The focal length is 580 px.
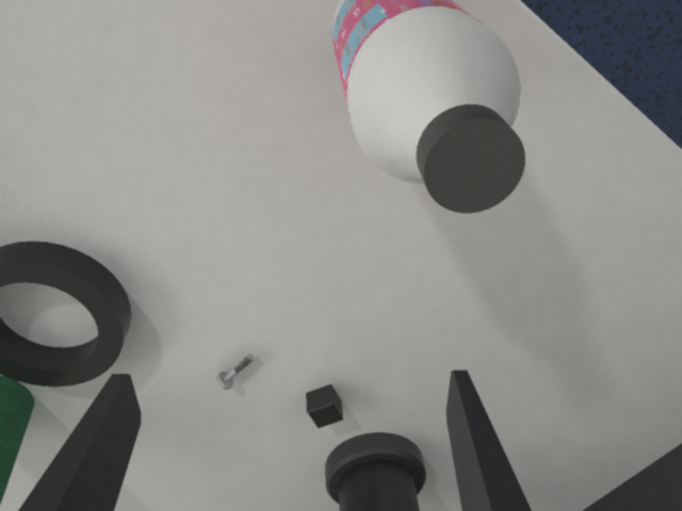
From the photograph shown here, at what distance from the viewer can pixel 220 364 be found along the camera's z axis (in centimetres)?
44.8

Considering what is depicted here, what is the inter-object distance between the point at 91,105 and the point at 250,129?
0.301 ft

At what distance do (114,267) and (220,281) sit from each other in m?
0.071

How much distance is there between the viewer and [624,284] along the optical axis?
433mm

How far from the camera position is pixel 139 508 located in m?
0.538

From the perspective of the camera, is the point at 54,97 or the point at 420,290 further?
the point at 420,290

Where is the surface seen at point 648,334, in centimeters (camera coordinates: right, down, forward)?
(24.6, 6.3, 46.2)

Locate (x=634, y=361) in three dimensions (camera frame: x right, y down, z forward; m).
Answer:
(0.242, 0.088, 0.477)

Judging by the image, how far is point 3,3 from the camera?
0.302 m

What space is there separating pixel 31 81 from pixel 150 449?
1.035 feet

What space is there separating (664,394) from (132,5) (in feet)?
1.659

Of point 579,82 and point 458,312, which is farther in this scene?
point 458,312

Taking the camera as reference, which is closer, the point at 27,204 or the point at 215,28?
the point at 215,28

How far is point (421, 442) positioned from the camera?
515 mm

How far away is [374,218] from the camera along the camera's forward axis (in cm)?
38.7

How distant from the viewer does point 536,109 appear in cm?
35.3

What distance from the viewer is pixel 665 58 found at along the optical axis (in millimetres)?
1069
